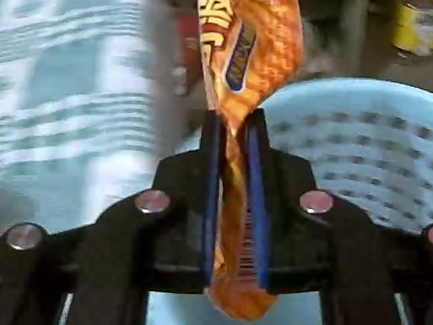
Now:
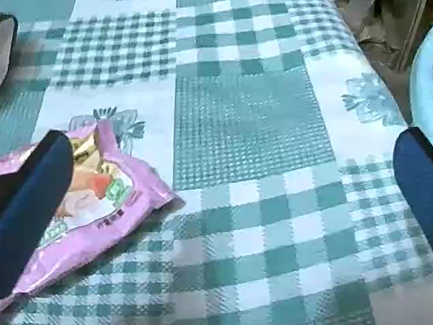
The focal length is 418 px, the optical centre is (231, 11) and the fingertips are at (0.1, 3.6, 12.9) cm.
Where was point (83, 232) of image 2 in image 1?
out of view
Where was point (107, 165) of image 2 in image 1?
out of view
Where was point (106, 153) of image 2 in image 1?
out of view
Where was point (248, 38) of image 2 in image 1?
[58, 139]
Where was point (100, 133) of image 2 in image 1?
out of view
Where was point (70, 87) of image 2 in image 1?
out of view
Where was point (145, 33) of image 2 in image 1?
out of view
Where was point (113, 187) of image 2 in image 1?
out of view
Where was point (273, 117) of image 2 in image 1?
[53, 213]
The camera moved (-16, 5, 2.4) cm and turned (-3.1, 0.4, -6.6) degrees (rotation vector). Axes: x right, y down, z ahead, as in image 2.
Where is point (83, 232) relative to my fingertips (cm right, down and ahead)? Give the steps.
Match in image 1: out of view, so can't triangulate
Estimated depth ≈ 15.0 cm
Right of the camera ≈ -6.2 cm
Down from the camera ≈ 9.3 cm
From the fingertips = (right, down, depth) - fingertips = (-6.2, 9.3, 15.0) - (0.1, 3.6, 12.9) = (-6.3, 5.7, 2.1) cm
Between the fingers? no
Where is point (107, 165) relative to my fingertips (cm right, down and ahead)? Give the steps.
Match in image 1: out of view, so can't triangulate
Estimated depth ≈ 18.3 cm
Right of the camera ≈ -5.9 cm
Down from the camera ≈ 7.3 cm
From the fingertips = (right, down, depth) - fingertips = (-5.9, 7.3, 18.3) - (0.1, 3.6, 12.9) = (-6.0, 3.7, 5.4) cm
Between the fingers? no
